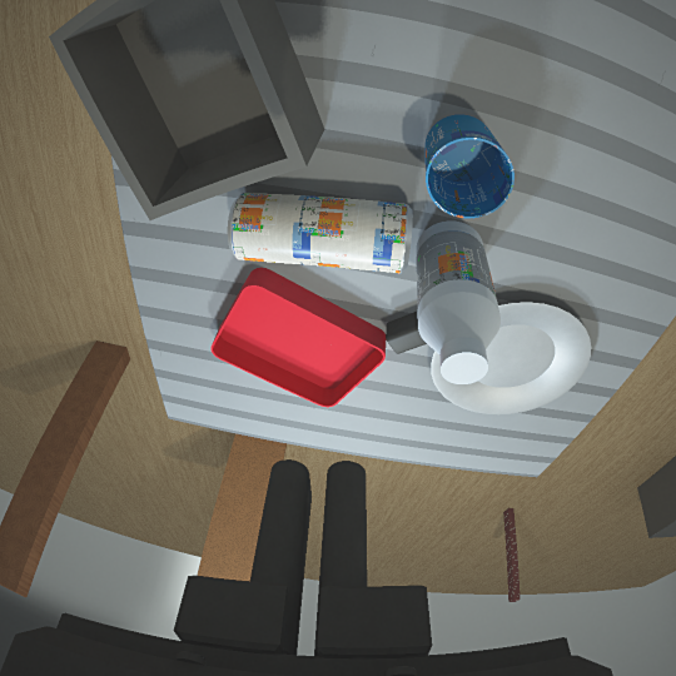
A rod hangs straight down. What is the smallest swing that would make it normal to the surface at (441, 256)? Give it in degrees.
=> 90°
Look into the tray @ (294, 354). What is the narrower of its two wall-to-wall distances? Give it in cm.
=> 11 centimeters
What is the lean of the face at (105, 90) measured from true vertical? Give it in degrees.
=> 0°
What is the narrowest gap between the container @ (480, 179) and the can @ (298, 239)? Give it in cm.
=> 3 centimeters
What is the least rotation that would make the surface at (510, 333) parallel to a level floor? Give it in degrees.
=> 0°
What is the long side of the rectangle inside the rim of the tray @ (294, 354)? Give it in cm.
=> 14 centimeters
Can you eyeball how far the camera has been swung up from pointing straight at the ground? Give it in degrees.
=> 45°
